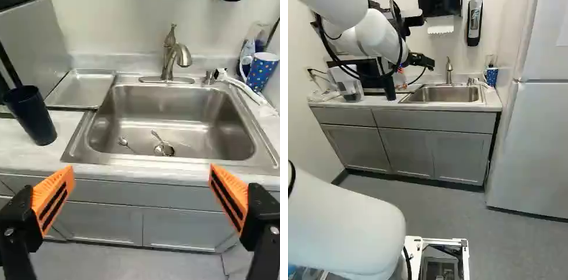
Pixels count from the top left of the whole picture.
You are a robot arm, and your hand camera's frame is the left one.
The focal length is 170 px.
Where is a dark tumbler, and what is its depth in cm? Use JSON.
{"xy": [31, 116], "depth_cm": 41.9}
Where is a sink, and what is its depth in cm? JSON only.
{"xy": [169, 116], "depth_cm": 81.2}
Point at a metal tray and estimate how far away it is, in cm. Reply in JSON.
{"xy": [80, 89], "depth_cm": 71.2}
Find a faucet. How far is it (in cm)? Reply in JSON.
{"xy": [169, 60], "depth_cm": 65.9}
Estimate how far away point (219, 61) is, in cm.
75.8
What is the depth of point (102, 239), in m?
0.892
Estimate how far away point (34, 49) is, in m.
0.537
